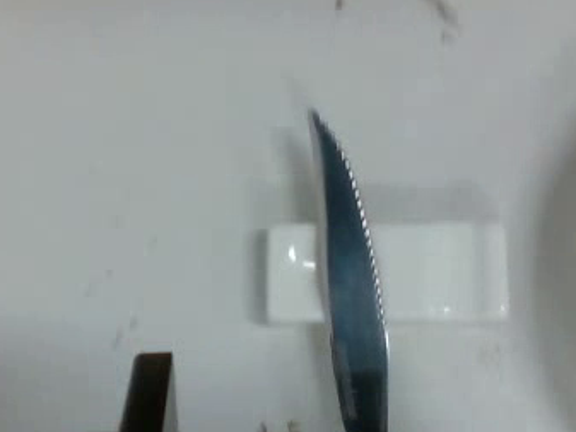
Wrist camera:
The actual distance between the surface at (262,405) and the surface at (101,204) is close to 8.5 centimetres.
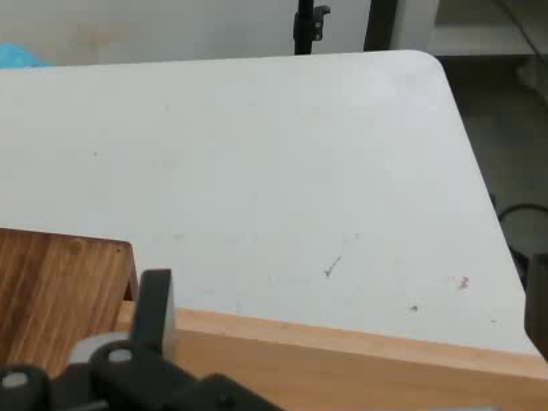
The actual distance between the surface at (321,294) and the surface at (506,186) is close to 104.9 centimetres.
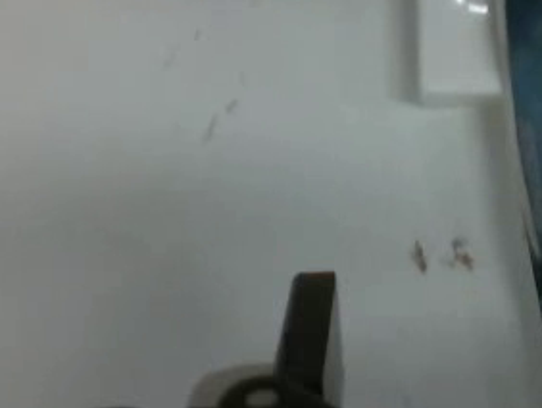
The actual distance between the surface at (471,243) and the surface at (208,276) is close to 6.0 centimetres.
